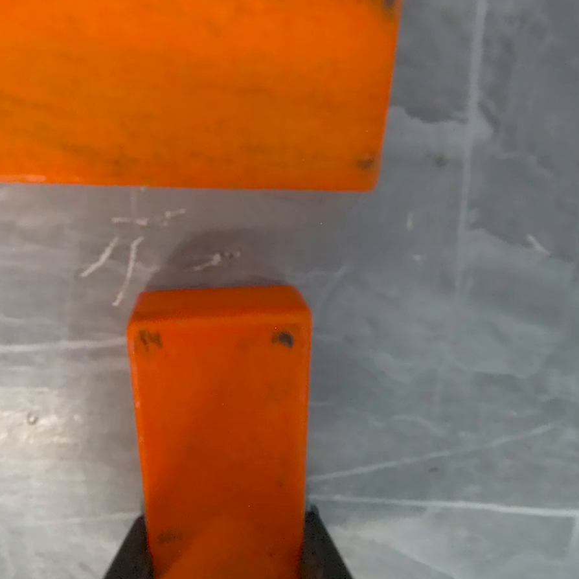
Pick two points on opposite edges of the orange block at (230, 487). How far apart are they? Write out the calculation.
Physical span ≈ 2.8 cm
Endpoints: (144, 487), (304, 487)
Span in the image = 304 − 144 = 160 px
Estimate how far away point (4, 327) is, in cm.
8.1
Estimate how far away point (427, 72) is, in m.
0.074
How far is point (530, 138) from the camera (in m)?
0.079
